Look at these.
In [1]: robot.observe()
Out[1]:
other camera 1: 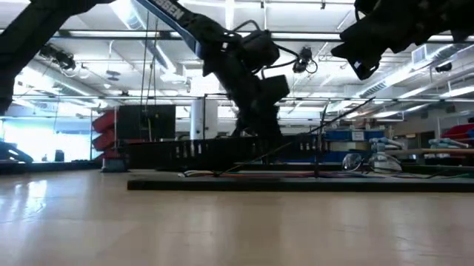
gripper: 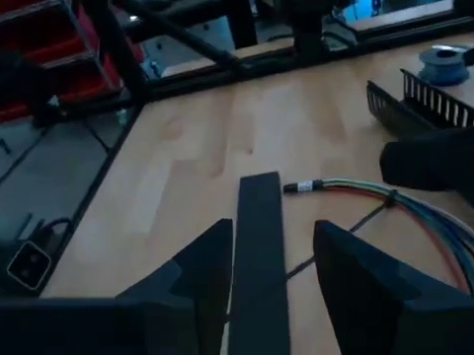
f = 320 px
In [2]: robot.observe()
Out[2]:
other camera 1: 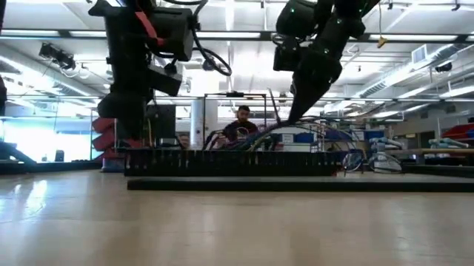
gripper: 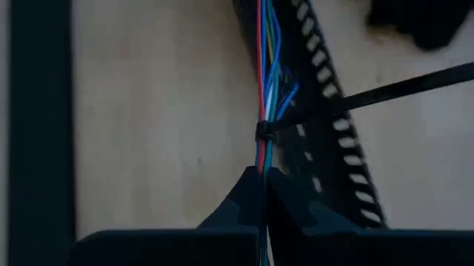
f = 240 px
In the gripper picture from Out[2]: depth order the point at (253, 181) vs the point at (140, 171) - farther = the point at (140, 171)
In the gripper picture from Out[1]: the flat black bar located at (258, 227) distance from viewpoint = 35.5 centimetres
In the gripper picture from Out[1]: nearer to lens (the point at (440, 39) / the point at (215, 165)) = the point at (215, 165)
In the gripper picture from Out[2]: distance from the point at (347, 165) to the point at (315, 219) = 15.6 centimetres
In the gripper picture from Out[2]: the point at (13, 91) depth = 20.9 centimetres
